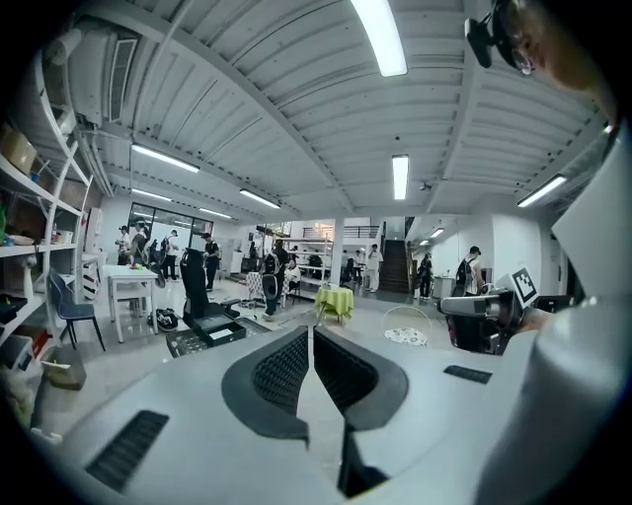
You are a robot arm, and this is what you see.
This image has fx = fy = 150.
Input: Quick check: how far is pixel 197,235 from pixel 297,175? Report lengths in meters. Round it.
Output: 4.6 m.
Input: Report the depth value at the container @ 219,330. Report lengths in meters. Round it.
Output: 0.8 m.
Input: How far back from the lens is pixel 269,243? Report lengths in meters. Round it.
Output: 5.4 m.
